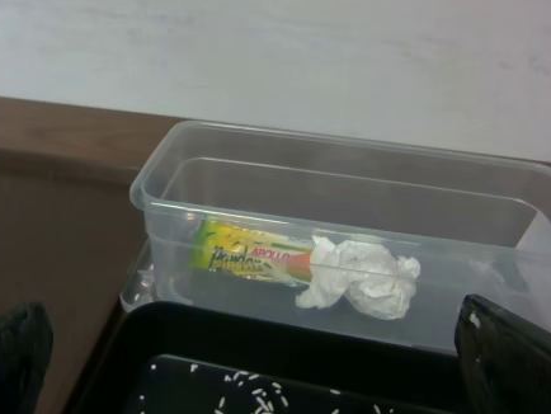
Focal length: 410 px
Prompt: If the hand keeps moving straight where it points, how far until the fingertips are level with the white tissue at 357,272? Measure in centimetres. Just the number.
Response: 14.2

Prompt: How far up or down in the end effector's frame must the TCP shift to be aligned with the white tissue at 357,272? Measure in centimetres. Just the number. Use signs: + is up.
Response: -8.8

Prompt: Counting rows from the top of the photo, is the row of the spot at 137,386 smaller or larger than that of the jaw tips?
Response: larger

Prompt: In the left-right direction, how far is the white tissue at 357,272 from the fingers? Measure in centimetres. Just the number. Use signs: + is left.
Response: -7.0

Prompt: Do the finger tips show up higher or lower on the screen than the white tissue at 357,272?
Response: lower

